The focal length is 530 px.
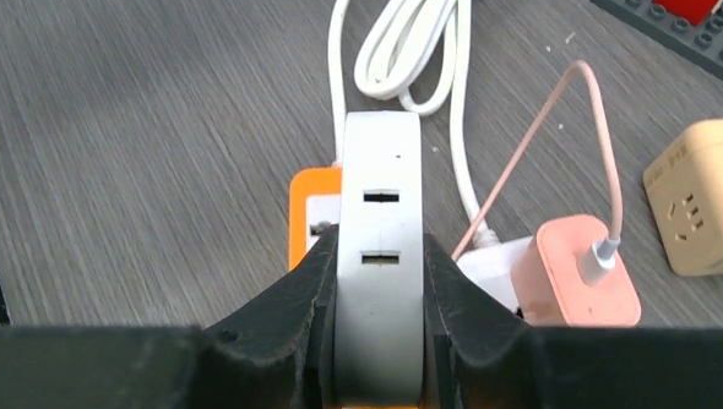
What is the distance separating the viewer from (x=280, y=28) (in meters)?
0.321

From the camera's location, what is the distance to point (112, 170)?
0.923 ft

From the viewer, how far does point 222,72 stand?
307 millimetres

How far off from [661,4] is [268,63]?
0.801 feet

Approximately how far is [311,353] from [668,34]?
0.320m

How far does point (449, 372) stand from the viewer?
0.071m

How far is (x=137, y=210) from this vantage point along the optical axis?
0.272 metres

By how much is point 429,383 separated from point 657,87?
0.282 m

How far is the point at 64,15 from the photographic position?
0.327m

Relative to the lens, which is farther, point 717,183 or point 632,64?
point 632,64

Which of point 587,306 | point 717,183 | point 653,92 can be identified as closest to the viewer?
point 587,306

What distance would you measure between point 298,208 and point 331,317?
13.9 cm

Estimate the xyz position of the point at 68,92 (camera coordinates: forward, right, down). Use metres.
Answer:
(0.303, -0.164, -0.063)

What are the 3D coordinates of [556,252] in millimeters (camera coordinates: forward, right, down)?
(182, 68, 17)

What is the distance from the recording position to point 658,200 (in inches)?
9.98

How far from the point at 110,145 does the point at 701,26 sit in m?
0.351

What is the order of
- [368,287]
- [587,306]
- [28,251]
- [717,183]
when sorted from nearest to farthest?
[368,287], [587,306], [717,183], [28,251]

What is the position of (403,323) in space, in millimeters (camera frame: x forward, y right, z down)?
(100, 8, 22)

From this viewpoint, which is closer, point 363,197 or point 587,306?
point 363,197

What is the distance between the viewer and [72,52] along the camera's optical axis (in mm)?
315

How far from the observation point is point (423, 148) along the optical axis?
284 millimetres

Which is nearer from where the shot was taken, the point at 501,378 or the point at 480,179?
the point at 501,378

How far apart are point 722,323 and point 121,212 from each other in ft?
0.974
